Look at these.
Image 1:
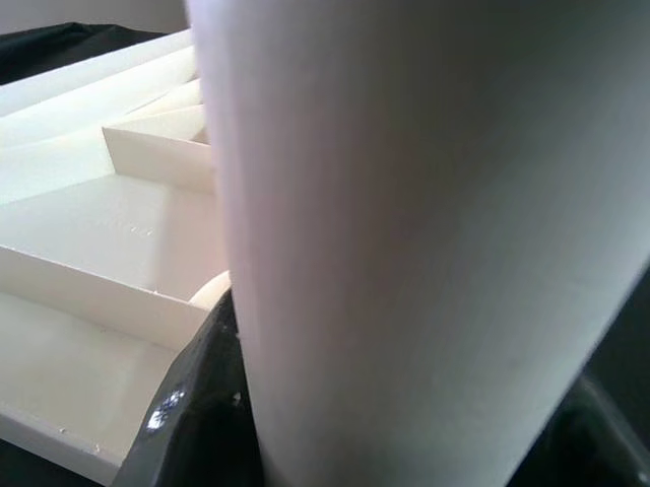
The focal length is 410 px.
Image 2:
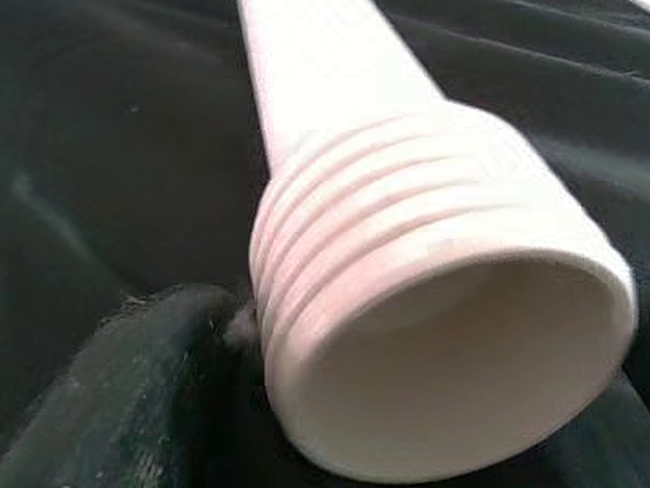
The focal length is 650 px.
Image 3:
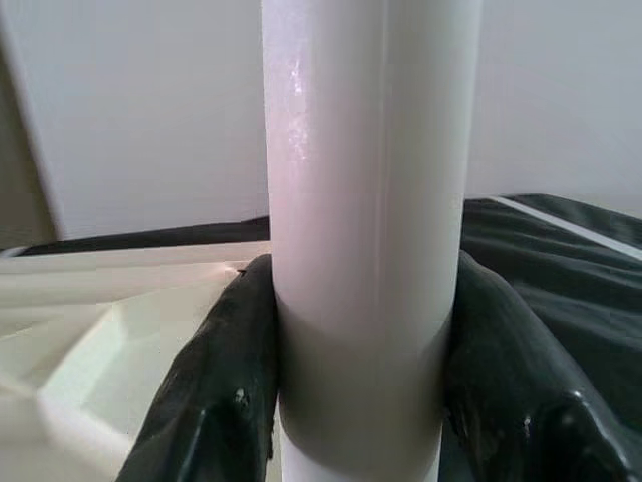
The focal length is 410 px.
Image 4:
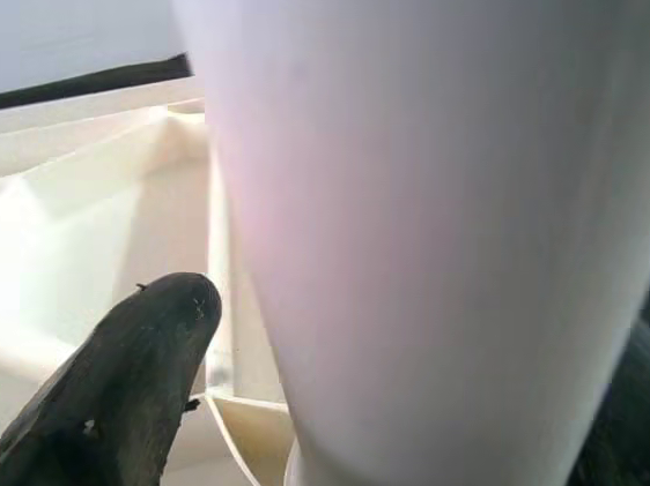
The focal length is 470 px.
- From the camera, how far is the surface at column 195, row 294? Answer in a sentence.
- In this image, the depth of the surface at column 195, row 294 is roughly 86 millimetres.
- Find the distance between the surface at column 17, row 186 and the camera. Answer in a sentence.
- The range from the camera to the surface at column 17, row 186 is 276 millimetres.
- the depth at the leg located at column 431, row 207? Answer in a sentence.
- The photo places the leg located at column 431, row 207 at a depth of 37 millimetres.
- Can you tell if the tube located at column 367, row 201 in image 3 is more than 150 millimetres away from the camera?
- No.
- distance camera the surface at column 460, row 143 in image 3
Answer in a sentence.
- The depth at the surface at column 460, row 143 in image 3 is 66 millimetres.
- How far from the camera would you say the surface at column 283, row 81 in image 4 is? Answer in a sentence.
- Looking through the camera, the surface at column 283, row 81 in image 4 is about 38 millimetres away.
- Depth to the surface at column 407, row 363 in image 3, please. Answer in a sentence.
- The surface at column 407, row 363 in image 3 is at a depth of 67 millimetres.
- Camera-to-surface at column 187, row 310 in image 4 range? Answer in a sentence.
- The surface at column 187, row 310 in image 4 sits 82 millimetres from the camera.
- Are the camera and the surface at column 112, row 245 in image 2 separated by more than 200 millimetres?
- No.
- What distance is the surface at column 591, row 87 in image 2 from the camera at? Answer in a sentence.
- The distance between the lens and the surface at column 591, row 87 in image 2 is 175 millimetres.
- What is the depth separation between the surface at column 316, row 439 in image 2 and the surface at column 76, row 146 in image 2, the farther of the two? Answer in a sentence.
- Depth-wise, the surface at column 76, row 146 in image 2 exceeds the surface at column 316, row 439 in image 2 by 67 millimetres.
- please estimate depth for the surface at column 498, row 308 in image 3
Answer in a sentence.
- The surface at column 498, row 308 in image 3 appears at a camera distance of 65 millimetres.
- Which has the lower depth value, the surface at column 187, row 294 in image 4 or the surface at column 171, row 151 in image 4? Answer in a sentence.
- Of the two, the surface at column 187, row 294 in image 4 and the surface at column 171, row 151 in image 4, the one nearest the camera is the surface at column 187, row 294 in image 4.
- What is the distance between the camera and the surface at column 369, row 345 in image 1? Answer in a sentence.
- The z-distance from the camera to the surface at column 369, row 345 in image 1 is 56 millimetres.
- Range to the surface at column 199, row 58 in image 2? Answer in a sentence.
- The camera sees the surface at column 199, row 58 in image 2 at a depth of 181 millimetres.
